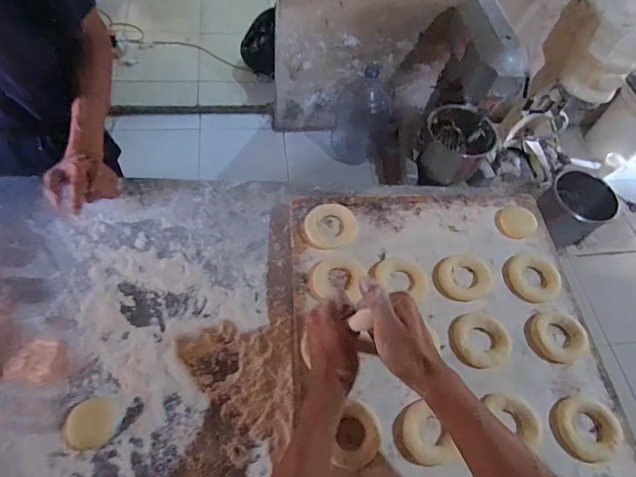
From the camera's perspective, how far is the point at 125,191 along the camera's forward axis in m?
0.682

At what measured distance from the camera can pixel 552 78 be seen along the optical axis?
64.16 inches

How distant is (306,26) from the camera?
159.2cm

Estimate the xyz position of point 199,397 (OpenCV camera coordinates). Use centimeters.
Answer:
(-15.6, 20.8, 53.9)

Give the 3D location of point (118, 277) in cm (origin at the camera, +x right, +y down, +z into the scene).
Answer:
(-29.7, 5.8, 61.2)

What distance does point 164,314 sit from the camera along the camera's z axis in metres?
0.590

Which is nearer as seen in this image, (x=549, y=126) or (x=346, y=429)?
(x=346, y=429)

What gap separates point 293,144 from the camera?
6.415 feet

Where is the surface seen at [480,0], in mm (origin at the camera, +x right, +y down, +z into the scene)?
(585, -855, 1475)

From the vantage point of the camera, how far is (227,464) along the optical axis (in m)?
0.502

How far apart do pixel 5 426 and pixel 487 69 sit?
1.505 m

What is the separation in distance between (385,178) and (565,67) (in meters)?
0.804

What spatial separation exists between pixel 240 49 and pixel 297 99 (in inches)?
23.91

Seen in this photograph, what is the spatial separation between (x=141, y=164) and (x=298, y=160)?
0.668 metres

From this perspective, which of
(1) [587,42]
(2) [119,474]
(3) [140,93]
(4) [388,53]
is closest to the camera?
(2) [119,474]

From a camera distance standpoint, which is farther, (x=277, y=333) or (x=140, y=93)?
(x=140, y=93)

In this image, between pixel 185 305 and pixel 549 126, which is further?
pixel 549 126

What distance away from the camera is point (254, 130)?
6.616 ft

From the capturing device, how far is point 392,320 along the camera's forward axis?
0.392 meters

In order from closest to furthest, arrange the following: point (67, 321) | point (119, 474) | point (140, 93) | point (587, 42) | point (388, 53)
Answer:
point (119, 474) → point (67, 321) → point (587, 42) → point (388, 53) → point (140, 93)

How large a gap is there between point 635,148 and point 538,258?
1897 mm

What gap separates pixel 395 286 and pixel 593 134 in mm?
2131

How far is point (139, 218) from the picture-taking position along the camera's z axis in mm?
658
